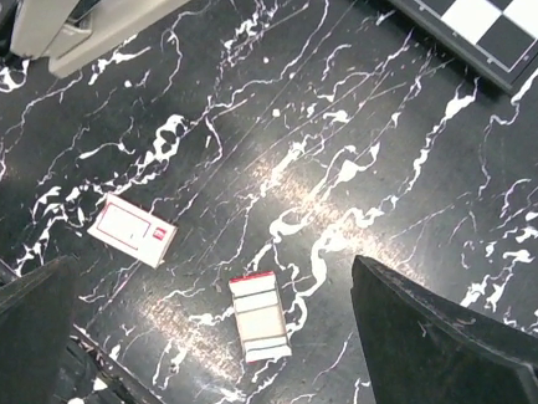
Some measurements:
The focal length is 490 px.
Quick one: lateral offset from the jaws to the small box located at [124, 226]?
Around 7.9 cm left.
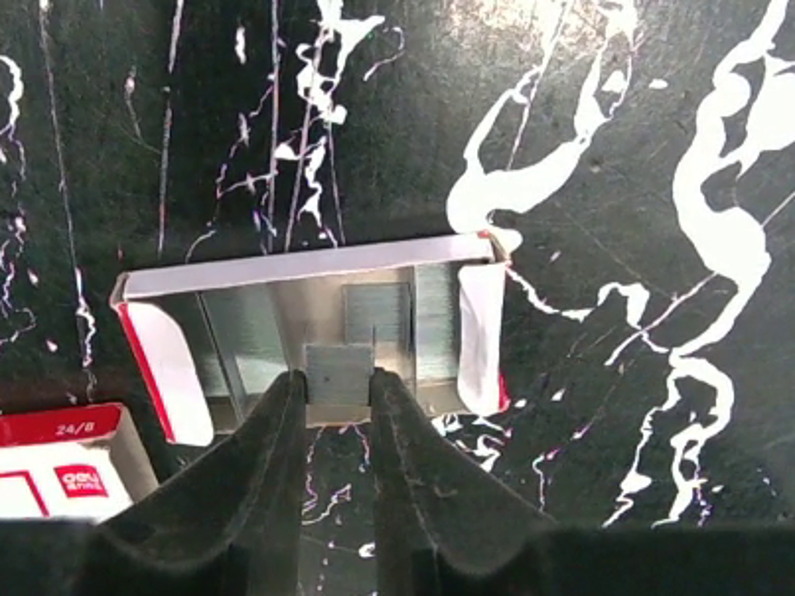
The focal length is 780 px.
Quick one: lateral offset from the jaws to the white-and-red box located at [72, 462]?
Around 5.6 cm left.
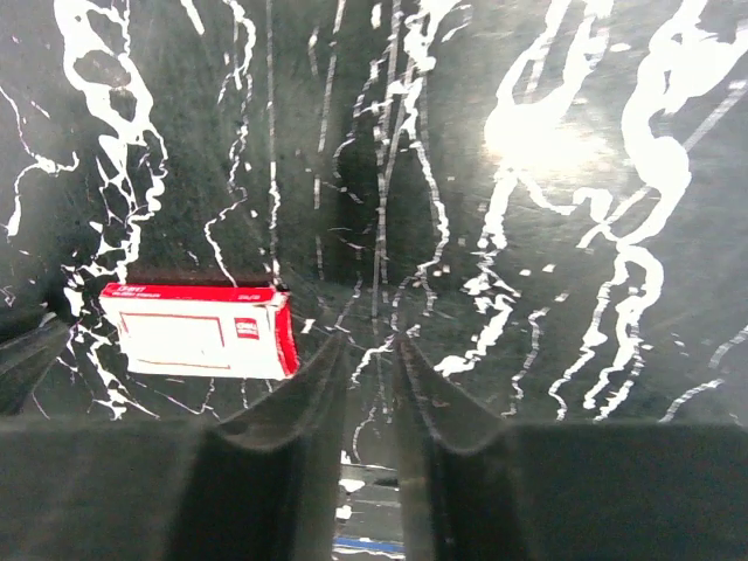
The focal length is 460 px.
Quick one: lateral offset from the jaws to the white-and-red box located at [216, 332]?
Around 6.0 cm left.
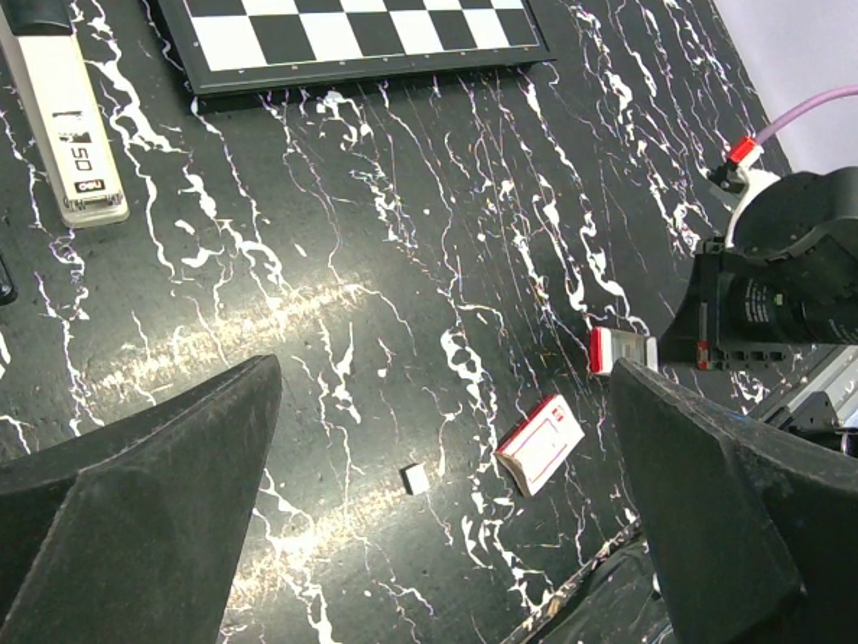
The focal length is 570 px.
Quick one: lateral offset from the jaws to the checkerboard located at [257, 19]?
Around 12.5 cm left.
